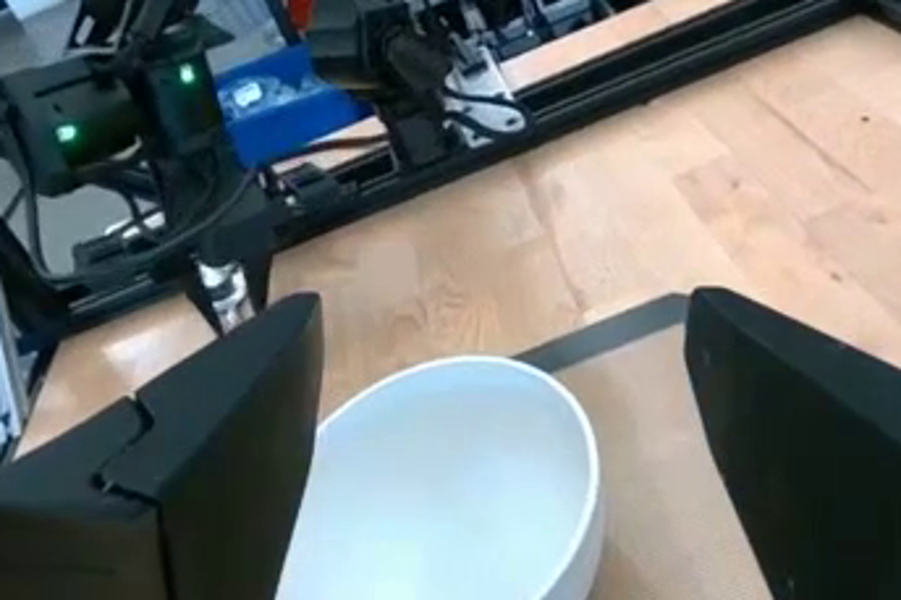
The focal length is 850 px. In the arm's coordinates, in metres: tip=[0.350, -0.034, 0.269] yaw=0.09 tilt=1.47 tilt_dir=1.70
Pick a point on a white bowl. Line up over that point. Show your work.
White bowl: pixel (449, 530)
Going straight down, the gripper lands: below the image
Offset right in the image ≈ -0.101 m
Offset up in the image ≈ 0.203 m
Image right, in the arm's axes = (cos(yaw), sin(yaw)) = (cos(0.09), sin(0.09)) = (0.996, 0.090)
Image up, in the arm's axes = (-sin(yaw), cos(yaw)) = (-0.090, 0.996)
Move = offset right × image right + offset up × image up = -0.101 × (0.996, 0.090) + 0.203 × (-0.090, 0.996) = (-0.119, 0.193) m
New position = tip + move = (0.350, -0.034) + (-0.119, 0.193) = (0.231, 0.159) m
Distance to move = √((-0.119)² + 0.193²) = 0.227 m
Lined up to begin with (within 0.02 m)? 0.227 ≥ 0.02, so no
